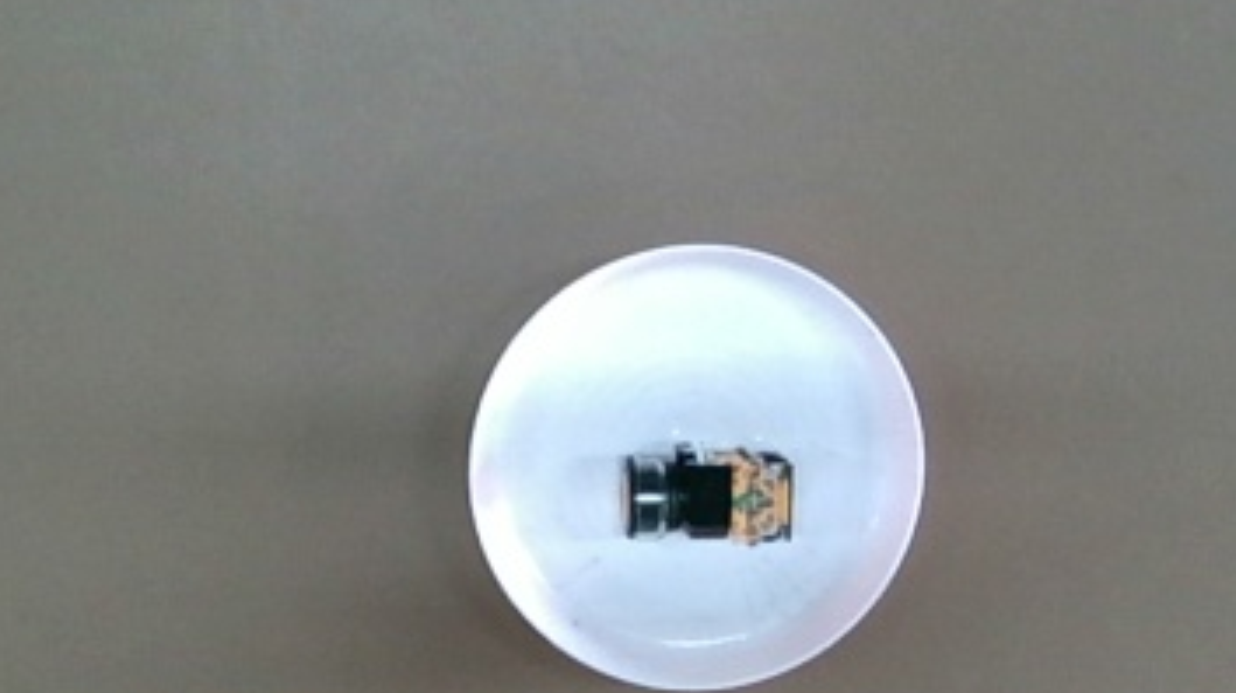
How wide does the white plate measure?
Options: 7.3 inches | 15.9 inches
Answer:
7.3 inches
